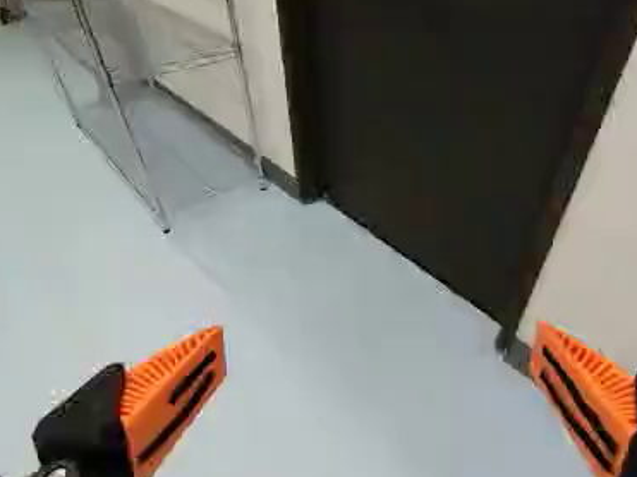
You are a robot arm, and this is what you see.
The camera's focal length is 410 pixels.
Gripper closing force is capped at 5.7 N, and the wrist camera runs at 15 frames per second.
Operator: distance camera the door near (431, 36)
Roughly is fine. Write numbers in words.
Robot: eighty-five centimetres
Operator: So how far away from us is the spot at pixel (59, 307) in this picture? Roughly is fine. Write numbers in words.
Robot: one hundred twenty-six centimetres
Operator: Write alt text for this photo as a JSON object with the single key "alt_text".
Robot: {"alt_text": "A view past two orange gripper fingers toward a pale floor, a dark door and a thin-framed rack against a light wall."}
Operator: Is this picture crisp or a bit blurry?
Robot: It is a bit blurry, with soft edges and little fine detail.
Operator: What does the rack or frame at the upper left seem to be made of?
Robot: It seems to be made of shiny metal.
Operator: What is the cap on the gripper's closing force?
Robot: The gripper's closing force is capped at 5.7 N.
